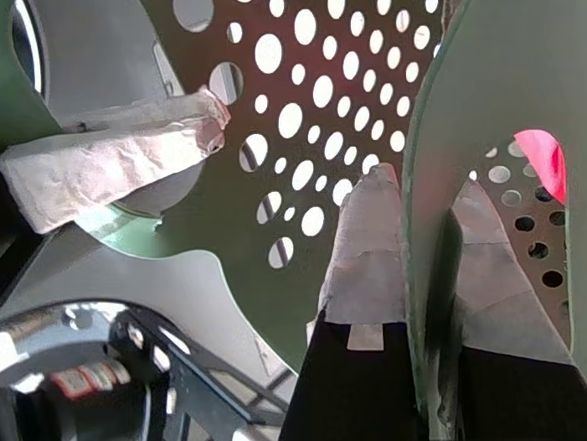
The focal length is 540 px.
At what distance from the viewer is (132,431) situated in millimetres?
592

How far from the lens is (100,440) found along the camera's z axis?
1.856ft

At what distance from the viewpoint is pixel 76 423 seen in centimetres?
55.1

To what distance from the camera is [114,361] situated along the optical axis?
0.620 metres

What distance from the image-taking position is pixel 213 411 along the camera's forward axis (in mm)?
562

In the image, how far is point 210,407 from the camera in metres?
0.567

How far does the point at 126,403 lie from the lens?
592 mm

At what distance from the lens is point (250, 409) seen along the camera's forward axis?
536mm

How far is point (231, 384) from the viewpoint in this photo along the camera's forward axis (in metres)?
0.561
